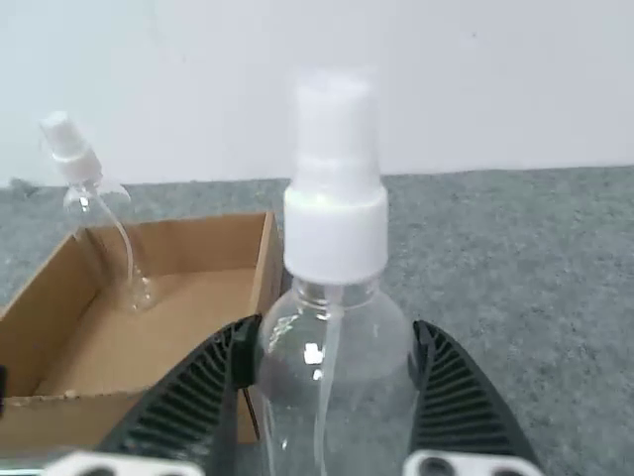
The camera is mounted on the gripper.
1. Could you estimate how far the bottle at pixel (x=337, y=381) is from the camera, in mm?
The camera is 103 millimeters from the bottle at pixel (x=337, y=381).
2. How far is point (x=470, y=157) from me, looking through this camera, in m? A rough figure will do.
0.44 meters.
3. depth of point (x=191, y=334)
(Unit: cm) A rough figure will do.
The camera is 31 centimeters from point (x=191, y=334).
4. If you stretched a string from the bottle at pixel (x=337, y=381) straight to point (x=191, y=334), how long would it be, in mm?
That's roughly 227 millimeters.
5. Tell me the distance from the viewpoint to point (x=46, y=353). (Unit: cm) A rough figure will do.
Maybe 29 centimeters.
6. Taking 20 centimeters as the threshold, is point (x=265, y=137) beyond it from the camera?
yep
